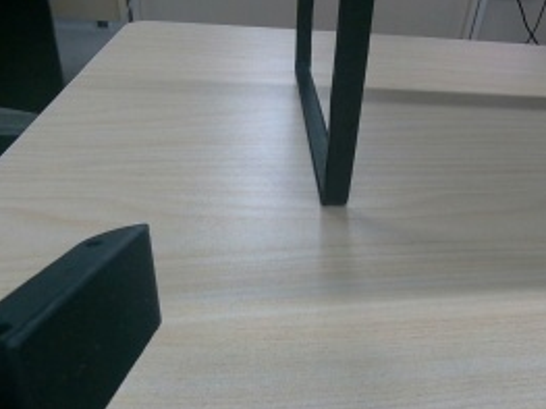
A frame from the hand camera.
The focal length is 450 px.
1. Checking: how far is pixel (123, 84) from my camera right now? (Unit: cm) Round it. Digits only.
31
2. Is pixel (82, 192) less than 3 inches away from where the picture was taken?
no
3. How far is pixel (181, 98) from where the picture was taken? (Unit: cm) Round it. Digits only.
30
